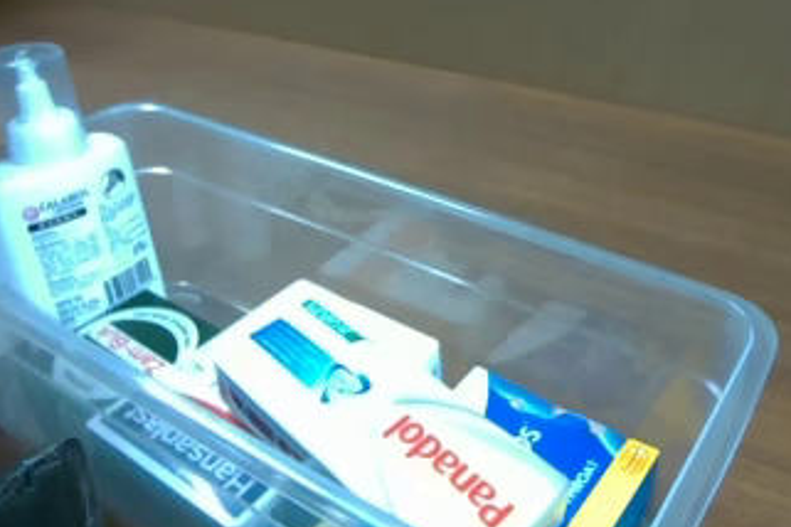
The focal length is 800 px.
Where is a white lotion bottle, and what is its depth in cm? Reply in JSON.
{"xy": [60, 195], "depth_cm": 32.9}
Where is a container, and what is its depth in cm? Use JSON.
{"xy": [624, 341], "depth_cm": 28.4}
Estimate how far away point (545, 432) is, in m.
0.293
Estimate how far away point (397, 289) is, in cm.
34.6
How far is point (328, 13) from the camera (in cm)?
73.9
